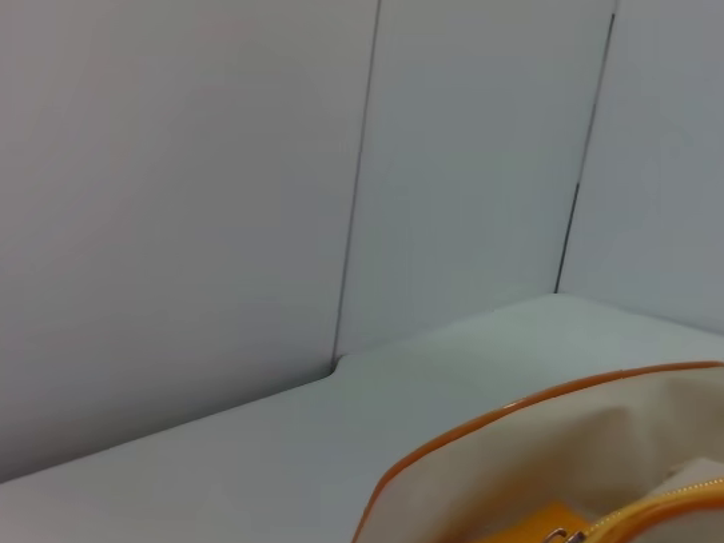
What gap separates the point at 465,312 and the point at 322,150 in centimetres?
28.6

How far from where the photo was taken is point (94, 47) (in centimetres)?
39.3

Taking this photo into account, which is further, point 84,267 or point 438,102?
point 438,102

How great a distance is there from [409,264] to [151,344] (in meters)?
0.27

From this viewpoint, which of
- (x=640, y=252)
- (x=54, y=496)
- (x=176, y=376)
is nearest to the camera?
(x=54, y=496)

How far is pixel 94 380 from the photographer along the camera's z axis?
0.44 m

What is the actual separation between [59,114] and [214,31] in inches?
4.13

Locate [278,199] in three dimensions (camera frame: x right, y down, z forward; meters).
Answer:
(-0.054, -0.046, 0.522)

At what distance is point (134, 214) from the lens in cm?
43.4

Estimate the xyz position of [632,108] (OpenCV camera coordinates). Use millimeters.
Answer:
(286, -172, 875)

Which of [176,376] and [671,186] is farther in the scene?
[671,186]

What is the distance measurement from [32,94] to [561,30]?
55.6 centimetres

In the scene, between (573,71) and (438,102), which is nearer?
(438,102)

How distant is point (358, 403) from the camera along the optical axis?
539 mm

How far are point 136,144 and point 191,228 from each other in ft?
0.21

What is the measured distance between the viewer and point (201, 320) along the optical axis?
1.615ft

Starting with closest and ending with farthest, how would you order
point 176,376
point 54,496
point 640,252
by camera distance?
point 54,496 → point 176,376 → point 640,252

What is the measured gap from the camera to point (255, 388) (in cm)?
54.7

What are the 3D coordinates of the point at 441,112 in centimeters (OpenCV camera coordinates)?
(6.3, -12.7, 65.5)

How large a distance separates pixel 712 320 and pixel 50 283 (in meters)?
0.68

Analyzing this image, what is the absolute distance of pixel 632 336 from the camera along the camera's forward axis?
0.79 m

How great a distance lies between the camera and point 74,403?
432 millimetres

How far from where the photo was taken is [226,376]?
1.713ft
